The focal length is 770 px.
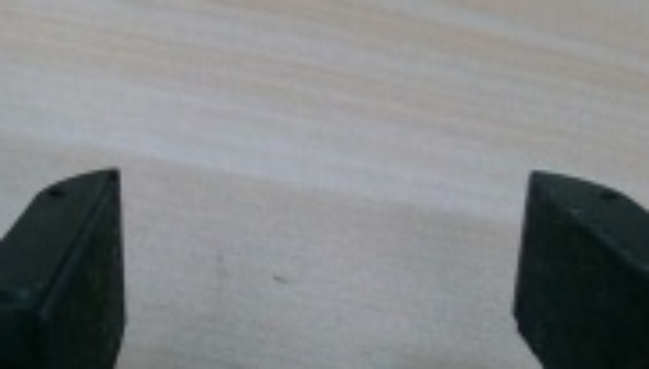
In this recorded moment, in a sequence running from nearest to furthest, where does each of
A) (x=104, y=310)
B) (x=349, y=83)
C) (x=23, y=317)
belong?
(x=23, y=317), (x=104, y=310), (x=349, y=83)

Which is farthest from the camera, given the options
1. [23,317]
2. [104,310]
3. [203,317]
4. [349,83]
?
[349,83]

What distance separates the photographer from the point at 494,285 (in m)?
0.129

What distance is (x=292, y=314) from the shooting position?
4.80 inches

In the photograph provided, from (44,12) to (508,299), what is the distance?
0.335ft

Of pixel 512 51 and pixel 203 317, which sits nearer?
pixel 203 317

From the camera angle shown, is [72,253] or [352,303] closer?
[72,253]

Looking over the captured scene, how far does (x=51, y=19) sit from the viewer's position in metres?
0.147

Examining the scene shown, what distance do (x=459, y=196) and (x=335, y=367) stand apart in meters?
0.038

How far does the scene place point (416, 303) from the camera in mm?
125

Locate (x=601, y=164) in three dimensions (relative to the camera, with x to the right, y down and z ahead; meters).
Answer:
(0.049, -0.004, 0.144)

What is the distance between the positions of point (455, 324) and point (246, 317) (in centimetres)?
3.3

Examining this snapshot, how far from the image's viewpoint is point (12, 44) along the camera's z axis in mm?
143

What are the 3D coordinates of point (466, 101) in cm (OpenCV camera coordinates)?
(2.6, -1.6, 14.8)

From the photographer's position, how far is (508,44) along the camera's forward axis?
0.514ft

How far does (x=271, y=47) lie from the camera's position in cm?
14.9

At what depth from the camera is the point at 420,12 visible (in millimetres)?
158

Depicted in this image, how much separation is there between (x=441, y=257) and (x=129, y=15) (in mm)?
76

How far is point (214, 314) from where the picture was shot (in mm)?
120

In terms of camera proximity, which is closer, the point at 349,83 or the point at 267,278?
the point at 267,278

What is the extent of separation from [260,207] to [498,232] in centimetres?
4.0

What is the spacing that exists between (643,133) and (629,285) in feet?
0.263

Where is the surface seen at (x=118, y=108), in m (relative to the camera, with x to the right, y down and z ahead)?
(-0.038, -0.014, 0.138)
